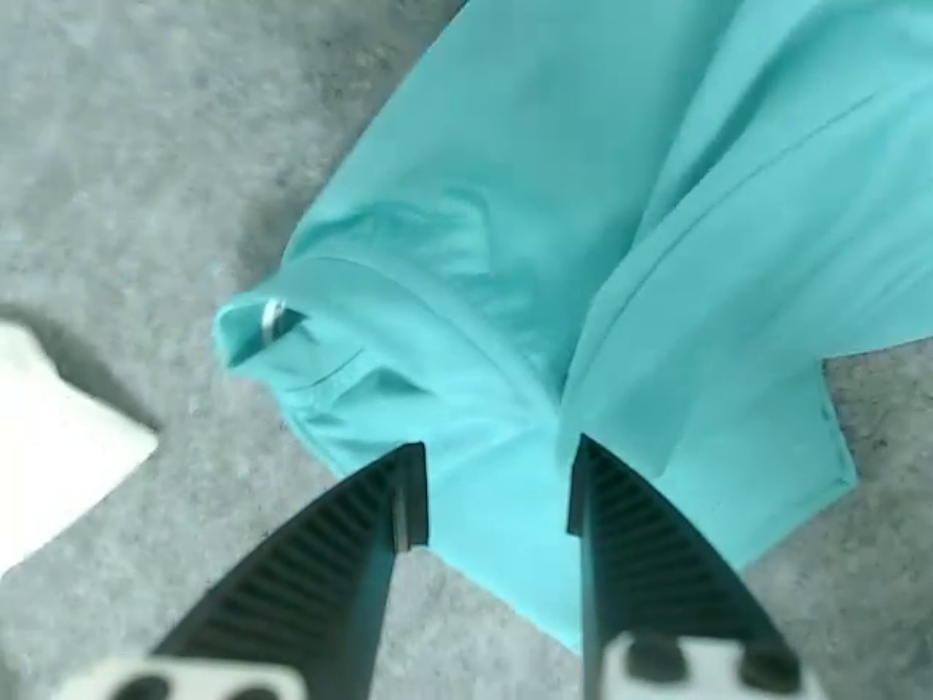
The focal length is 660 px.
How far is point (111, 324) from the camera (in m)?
0.210
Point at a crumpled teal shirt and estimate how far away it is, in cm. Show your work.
Position in the image: (583, 219)
Edges: (417, 64), (826, 390)
Apparent size = sqrt((826 - 417)^2 + (390 - 64)^2) = 523 px
Actual size ≈ 15.3 cm
Depth = focal length * actual size / apparent size = 660 * 15.3 / 523 = 19.3 cm
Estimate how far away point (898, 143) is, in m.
0.176
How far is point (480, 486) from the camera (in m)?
0.218
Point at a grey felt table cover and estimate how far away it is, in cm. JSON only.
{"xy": [131, 175], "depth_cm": 19.5}
